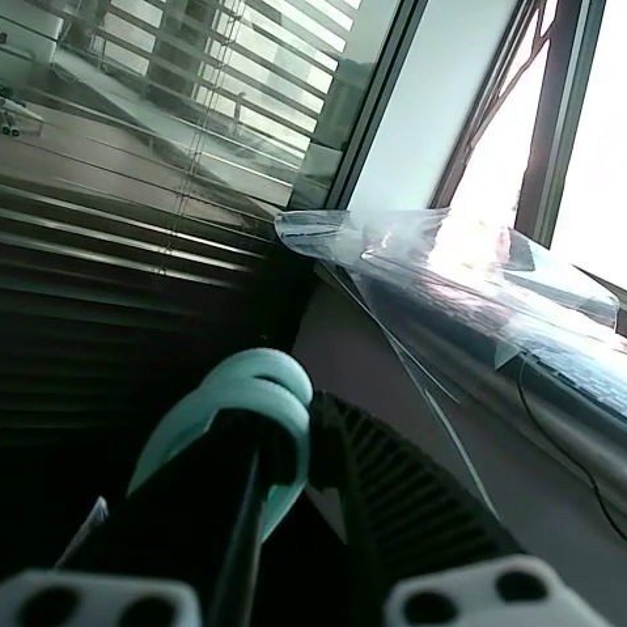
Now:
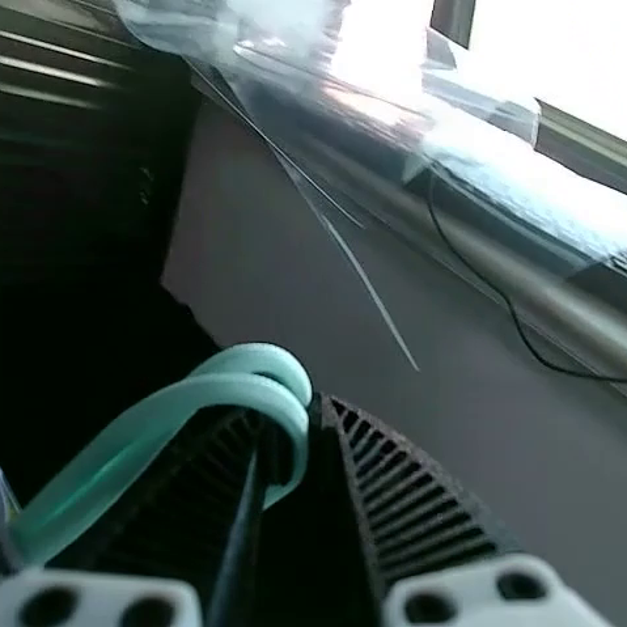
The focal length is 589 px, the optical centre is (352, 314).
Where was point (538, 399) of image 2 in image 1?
[625, 576]
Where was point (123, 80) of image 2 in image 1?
[255, 265]
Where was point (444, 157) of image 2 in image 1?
[532, 345]
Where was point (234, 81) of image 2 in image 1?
[354, 275]
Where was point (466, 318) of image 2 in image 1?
[553, 491]
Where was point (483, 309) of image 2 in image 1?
[569, 483]
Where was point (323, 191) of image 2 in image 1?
[425, 369]
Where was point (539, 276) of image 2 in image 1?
[621, 458]
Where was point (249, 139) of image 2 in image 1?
[357, 317]
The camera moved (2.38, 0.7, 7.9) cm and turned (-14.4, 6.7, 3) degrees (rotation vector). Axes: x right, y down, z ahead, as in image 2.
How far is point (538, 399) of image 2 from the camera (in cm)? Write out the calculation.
Same point in image 1: (625, 576)
Lens distortion: small
Without the rotation = (625, 576) rotated by (14.4, -6.7, -3) degrees = (538, 395)
Shift in y = 395 − 399 = -4 px, too small to triangulate
Depth by eye ≈ 40.8 cm
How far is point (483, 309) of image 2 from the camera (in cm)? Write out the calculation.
Same point in image 1: (569, 483)
Lens distortion: small
Without the rotation = (569, 483) rotated by (14.4, -6.7, -3) degrees = (491, 318)
Shift in y = 318 − 309 = 9 px, too small to triangulate
Depth by eye ≈ 41.8 cm
